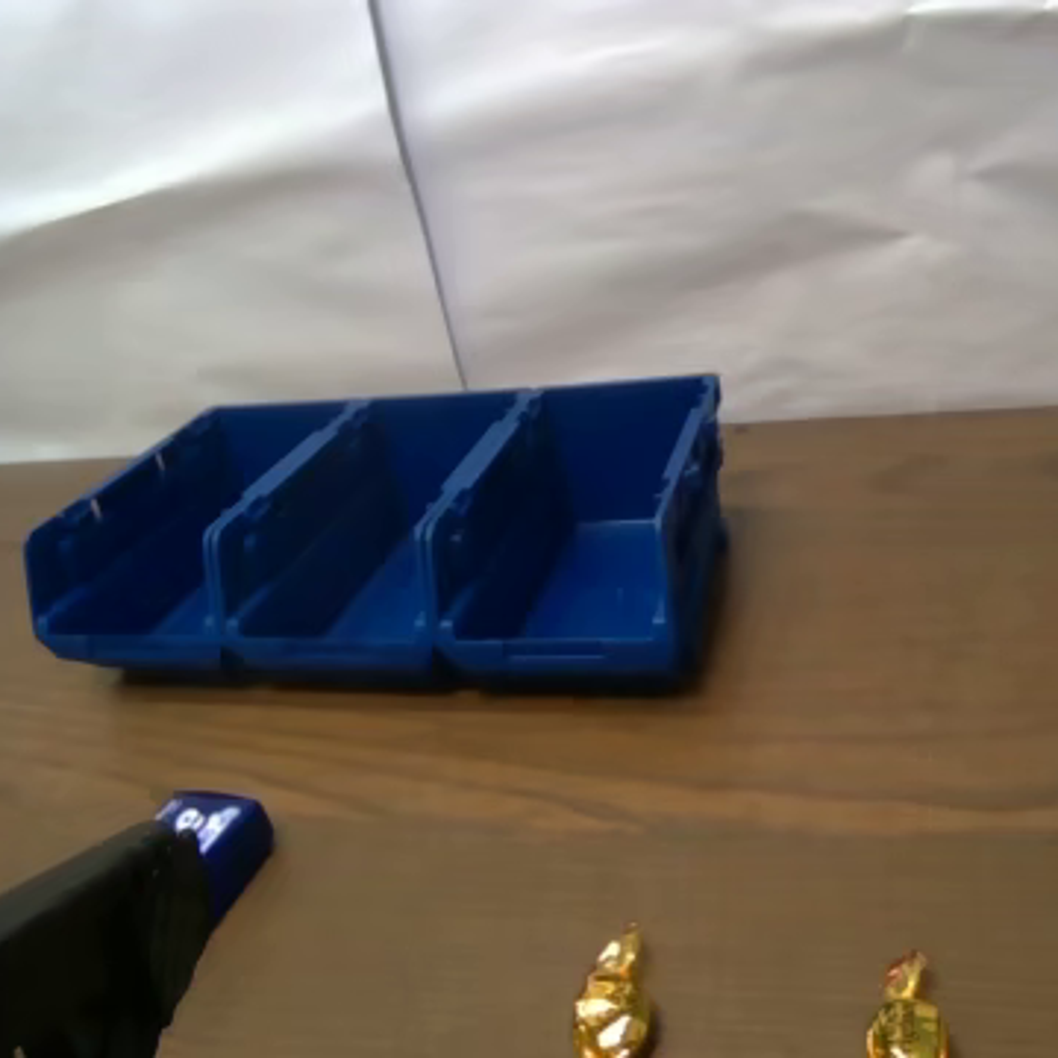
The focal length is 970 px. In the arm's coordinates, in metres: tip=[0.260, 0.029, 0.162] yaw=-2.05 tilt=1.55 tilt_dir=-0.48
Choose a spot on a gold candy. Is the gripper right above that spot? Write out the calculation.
Gold candy: pixel (612, 1003)
Spot straight below the gripper: below the picture
Gap right in the picture ≈ -0.040 m
Gap up in the picture ≈ 0.096 m
Picture right, in the arm's axes = (cos(yaw), sin(yaw)) = (cos(-2.05), sin(-2.05)) = (-0.461, -0.887)
Picture up, in the arm's axes = (-sin(yaw), cos(yaw)) = (0.887, -0.461)
Move = gap right × picture right + gap up × picture up = -0.040 × (-0.461, -0.887) + 0.096 × (0.887, -0.461) = (0.104, -0.009) m
Target = tip + move = (0.260, 0.029) + (0.104, -0.009) = (0.364, 0.020) m
Length of the move = √(0.104² + (-0.009)²) = 0.104 m
Lined up (within 0.02 m)? 0.104 ≥ 0.02, so no
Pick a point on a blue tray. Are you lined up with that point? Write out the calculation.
Blue tray: pixel (474, 533)
Spot straight below the gripper: below the picture
Gap right in the picture ≈ -0.102 m
Gap up in the picture ≈ 0.288 m
Picture right, in the arm's axes = (cos(yaw), sin(yaw)) = (cos(-2.05), sin(-2.05)) = (-0.461, -0.887)
Picture up, in the arm's axes = (-sin(yaw), cos(yaw)) = (0.887, -0.461)
Move = gap right × picture right + gap up × picture up = -0.102 × (-0.461, -0.887) + 0.288 × (0.887, -0.461) = (0.302, -0.042) m
Target = tip + move = (0.260, 0.029) + (0.302, -0.042) = (0.562, -0.013) m
Length of the move = √(0.302² + (-0.042)²) = 0.305 m
Lined up (within 0.02 m)? 0.305 ≥ 0.02, so no
